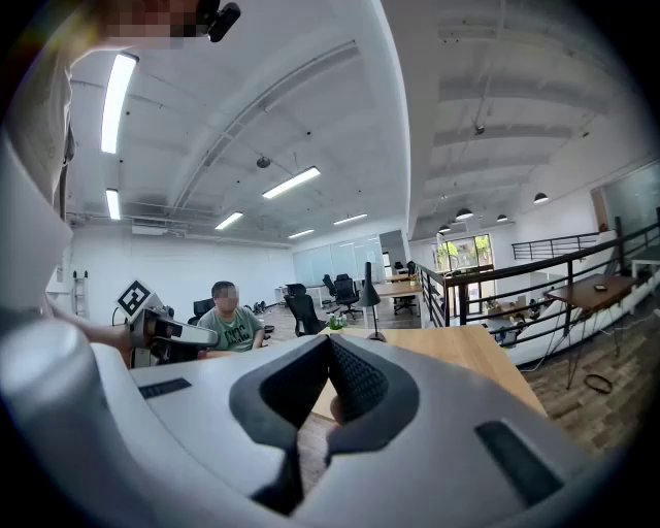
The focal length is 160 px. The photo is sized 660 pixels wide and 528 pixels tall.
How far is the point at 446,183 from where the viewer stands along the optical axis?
12.670ft

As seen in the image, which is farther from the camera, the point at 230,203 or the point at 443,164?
the point at 230,203

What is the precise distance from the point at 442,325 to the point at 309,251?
18.935ft

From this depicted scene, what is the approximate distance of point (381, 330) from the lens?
1.06 meters

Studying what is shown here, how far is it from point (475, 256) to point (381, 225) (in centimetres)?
392.6

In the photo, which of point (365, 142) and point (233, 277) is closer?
point (365, 142)

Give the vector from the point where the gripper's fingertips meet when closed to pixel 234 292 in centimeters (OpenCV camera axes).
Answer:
(-81.1, 22.2, 106.4)

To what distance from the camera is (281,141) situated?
92.64 inches

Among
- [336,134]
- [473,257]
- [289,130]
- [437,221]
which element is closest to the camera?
[289,130]

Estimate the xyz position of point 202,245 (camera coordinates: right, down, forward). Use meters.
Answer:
(-4.271, -0.460, 4.265)

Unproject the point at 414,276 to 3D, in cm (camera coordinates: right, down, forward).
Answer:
(144.6, 30.0, 251.9)

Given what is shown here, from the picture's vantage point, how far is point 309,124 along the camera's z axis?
2.09m

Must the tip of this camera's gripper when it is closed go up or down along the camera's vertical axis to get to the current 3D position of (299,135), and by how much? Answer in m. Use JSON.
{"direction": "up", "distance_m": 2.267}

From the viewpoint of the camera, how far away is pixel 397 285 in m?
2.81

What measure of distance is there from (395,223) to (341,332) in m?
5.29

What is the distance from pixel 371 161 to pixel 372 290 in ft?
11.47

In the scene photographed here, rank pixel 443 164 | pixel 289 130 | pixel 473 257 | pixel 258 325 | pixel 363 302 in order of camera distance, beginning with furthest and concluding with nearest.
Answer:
pixel 473 257
pixel 443 164
pixel 289 130
pixel 258 325
pixel 363 302

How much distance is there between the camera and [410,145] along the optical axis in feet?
3.36

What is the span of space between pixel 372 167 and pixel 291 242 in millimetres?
4709

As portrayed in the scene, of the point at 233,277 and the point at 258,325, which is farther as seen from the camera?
the point at 233,277

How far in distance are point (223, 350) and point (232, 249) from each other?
5.26 m

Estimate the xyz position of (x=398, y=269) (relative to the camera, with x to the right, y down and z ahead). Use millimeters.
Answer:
(2496, 367, 5488)

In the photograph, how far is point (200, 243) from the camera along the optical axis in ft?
13.85

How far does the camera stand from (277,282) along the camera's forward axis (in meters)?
6.58

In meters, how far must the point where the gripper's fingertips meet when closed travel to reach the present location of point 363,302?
0.83

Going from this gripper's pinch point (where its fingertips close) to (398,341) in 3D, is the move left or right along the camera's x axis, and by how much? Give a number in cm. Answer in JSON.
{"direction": "right", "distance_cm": 42.5}

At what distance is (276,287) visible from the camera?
6478 millimetres
